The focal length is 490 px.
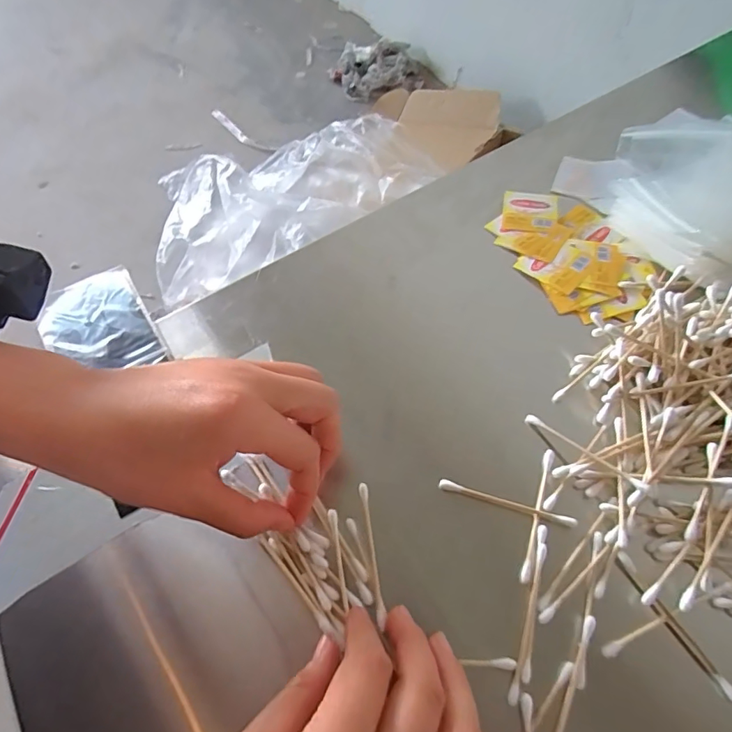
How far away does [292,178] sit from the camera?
75.4 centimetres

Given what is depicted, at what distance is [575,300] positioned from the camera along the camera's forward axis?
1.054 feet

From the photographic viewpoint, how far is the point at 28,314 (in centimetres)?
24.0

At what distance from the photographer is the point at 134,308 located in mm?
338

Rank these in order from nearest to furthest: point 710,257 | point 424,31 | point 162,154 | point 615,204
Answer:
point 710,257, point 615,204, point 162,154, point 424,31

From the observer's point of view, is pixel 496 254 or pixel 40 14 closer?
pixel 496 254

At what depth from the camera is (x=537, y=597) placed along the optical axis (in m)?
0.239

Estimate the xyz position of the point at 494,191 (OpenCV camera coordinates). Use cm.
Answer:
(9.6, -13.1, 36.9)

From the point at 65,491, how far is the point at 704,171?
1.480 ft

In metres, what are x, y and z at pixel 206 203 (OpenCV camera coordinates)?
(-0.240, -0.243, 0.739)

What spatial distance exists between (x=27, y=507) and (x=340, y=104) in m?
1.050

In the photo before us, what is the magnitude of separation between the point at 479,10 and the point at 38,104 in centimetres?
104.4

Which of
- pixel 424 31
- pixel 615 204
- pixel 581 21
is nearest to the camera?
pixel 615 204

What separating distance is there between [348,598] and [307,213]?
52.2cm

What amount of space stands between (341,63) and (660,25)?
25.62 inches

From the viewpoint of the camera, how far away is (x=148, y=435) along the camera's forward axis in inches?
7.98

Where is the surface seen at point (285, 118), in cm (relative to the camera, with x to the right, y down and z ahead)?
(-17.6, -54.1, 107.8)

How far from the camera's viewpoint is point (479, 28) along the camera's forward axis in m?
1.077

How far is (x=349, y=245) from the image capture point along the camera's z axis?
0.353 m

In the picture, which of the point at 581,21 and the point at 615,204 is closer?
the point at 615,204

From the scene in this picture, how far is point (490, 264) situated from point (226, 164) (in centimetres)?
52.3

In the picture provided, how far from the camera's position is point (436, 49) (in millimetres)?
1214

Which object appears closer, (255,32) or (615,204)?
(615,204)
